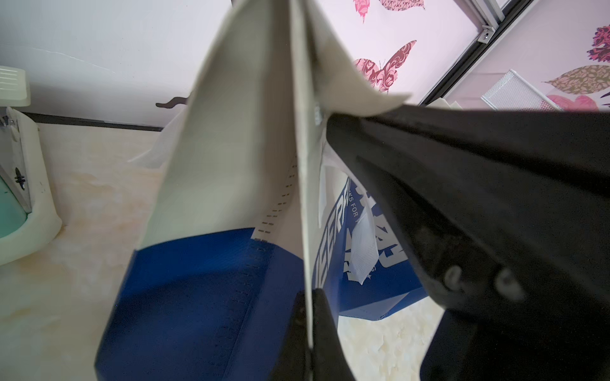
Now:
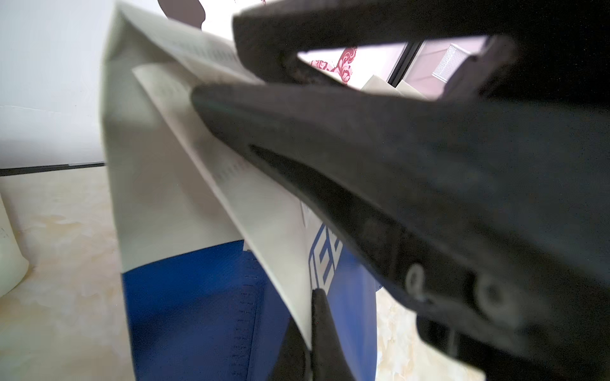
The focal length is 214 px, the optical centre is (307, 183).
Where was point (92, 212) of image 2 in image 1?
[123, 178]
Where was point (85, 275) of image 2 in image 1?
[112, 243]
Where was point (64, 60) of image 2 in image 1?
[119, 15]
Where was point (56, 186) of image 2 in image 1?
[91, 143]
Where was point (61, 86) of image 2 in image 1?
[111, 41]
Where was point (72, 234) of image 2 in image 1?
[103, 198]
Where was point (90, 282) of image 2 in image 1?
[116, 251]
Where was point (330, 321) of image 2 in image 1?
on the gripper
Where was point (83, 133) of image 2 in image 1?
[123, 92]
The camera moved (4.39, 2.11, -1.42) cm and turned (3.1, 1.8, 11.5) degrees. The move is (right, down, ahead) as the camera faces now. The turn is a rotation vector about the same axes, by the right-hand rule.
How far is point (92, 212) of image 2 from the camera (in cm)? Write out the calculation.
Match in image 1: (123, 178)
Lens distortion: small
Corrected for the turn = (123, 178) rotated by (-3.1, -1.8, -11.5) degrees = (114, 228)
Parallax in x = 114 - 92 = 22 px
Pixels from centre = 114 - 307 = -193 px
Depth = (focal length × move right - pixels from centre × move ahead) / parallax = (214 × 4.39 - (-193) × (-1.42)) / 22 = (939.46 - 274.06) / 22 = 665.4 / 22 = 30.2 cm
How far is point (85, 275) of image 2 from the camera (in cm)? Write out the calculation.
Match in image 1: (112, 243)
Lens distortion: small
Corrected for the turn = (112, 243) rotated by (-3.1, -1.8, -11.5) degrees = (113, 298)
Parallax in x = 113 - 85 = 28 px
Pixels from centre = 113 - 307 = -194 px
Depth = (focal length × move right - pixels from centre × move ahead) / parallax = (214 × 4.39 - (-194) × (-1.42)) / 28 = (939.46 - 275.48) / 28 = 663.98 / 28 = 23.7 cm
